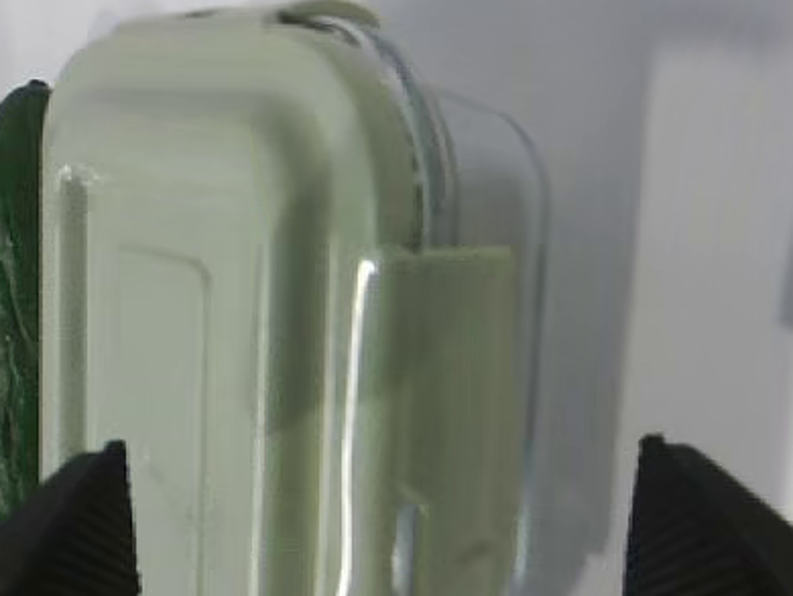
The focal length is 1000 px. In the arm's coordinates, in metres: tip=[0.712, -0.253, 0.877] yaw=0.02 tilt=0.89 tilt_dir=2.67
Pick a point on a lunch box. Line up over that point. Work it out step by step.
Lunch box: pixel (281, 405)
Spot straight below the gripper: (655, 442)
Error right in the image ~ -0.022 m
Error up in the image ~ 0.010 m
Image right, in the arm's axes = (cos(yaw), sin(yaw)) = (cos(0.02), sin(0.02)) = (1.000, 0.020)
Image up, in the arm's axes = (-sin(yaw), cos(yaw)) = (-0.020, 1.000)
Move = error right * image right + error up * image up = -0.022 * (1.000, 0.020) + 0.010 * (-0.020, 1.000) = (-0.022, 0.010) m
New position = tip + move = (0.712, -0.253) + (-0.022, 0.010) = (0.690, -0.243) m
Distance to move = sqrt((-0.022)**2 + 0.010**2) = 0.024 m
Lined up already (within 0.02 m)? 0.024 >= 0.02, so no
